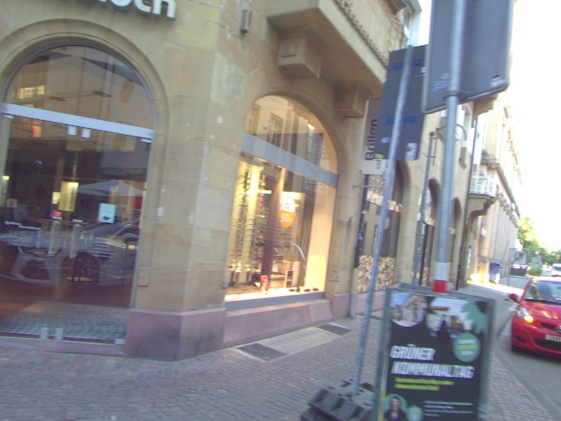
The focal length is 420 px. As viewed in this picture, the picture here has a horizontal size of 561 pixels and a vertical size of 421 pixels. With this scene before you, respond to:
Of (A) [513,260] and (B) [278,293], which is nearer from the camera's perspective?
(B) [278,293]

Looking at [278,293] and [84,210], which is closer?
[278,293]

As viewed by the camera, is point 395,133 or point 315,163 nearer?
point 395,133

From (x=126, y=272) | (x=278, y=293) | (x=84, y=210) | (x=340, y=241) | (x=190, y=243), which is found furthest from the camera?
(x=84, y=210)

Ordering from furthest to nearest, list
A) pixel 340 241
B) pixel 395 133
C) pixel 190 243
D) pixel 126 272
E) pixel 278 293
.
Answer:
1. pixel 126 272
2. pixel 340 241
3. pixel 278 293
4. pixel 190 243
5. pixel 395 133

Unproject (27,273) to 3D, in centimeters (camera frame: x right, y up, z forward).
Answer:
(-487, -116, 798)

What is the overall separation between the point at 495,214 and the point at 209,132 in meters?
29.4

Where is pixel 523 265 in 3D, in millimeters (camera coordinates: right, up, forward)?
(10294, -2238, 17482)

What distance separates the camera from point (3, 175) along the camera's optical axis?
454 cm

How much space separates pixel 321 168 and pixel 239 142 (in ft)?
8.22

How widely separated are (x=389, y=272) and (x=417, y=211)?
210cm

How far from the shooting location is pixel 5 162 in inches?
180

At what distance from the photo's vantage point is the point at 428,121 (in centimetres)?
304

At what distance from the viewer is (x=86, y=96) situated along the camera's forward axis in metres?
6.56

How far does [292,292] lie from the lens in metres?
6.81

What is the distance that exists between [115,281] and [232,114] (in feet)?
19.3

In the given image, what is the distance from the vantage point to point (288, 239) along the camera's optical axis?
336 inches

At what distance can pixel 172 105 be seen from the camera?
14.2 feet

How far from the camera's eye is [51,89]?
6.52m

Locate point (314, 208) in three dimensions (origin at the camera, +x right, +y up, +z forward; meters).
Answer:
(0.67, 0.04, 8.23)

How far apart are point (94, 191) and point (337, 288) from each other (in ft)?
44.6

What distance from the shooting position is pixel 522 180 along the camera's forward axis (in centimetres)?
4879

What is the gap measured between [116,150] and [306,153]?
876cm
